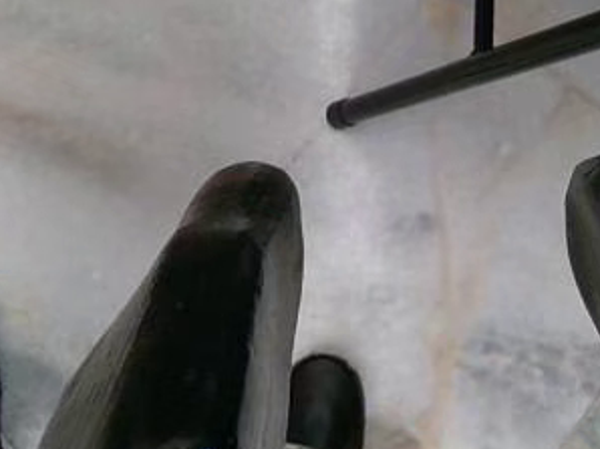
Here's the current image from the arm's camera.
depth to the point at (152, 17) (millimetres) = 703
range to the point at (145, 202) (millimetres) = 692
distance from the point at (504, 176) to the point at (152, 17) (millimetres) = 333
